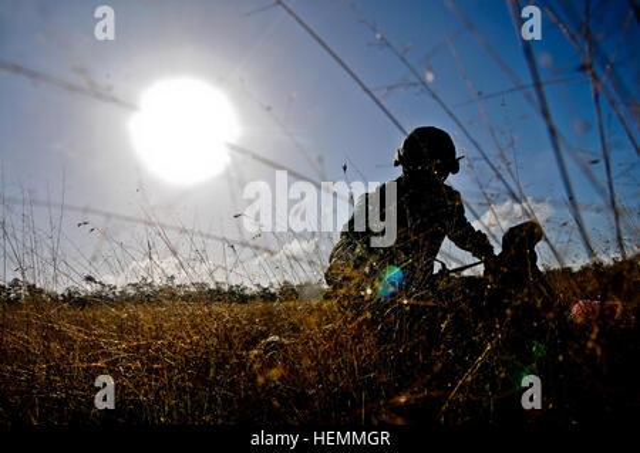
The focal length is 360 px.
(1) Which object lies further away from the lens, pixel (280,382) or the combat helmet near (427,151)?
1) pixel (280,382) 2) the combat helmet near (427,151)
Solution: 2) the combat helmet near (427,151)
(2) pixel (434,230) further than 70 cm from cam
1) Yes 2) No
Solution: 1) Yes
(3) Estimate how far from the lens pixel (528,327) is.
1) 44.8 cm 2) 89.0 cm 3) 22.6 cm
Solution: 2) 89.0 cm
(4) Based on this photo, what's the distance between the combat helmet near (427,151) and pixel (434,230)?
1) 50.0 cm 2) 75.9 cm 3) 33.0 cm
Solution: 3) 33.0 cm
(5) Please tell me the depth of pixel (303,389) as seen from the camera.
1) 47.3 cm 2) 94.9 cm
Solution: 2) 94.9 cm
